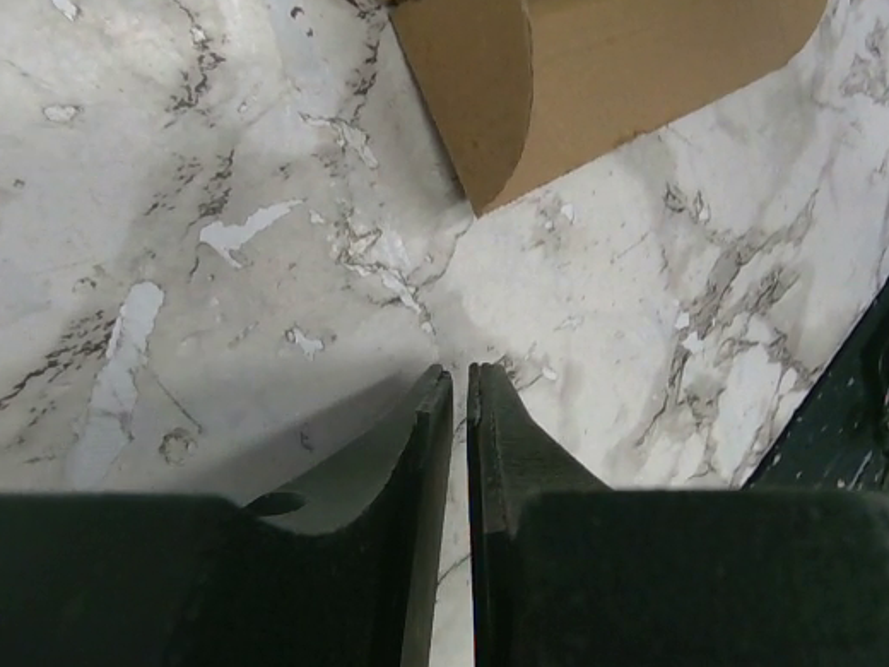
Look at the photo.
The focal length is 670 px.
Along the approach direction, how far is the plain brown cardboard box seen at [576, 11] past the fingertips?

3.5 in forward.

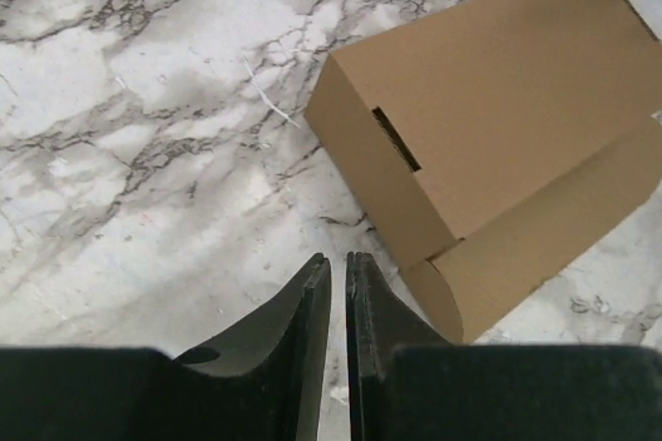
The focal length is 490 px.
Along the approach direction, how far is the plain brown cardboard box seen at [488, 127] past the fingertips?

2.9 in forward.

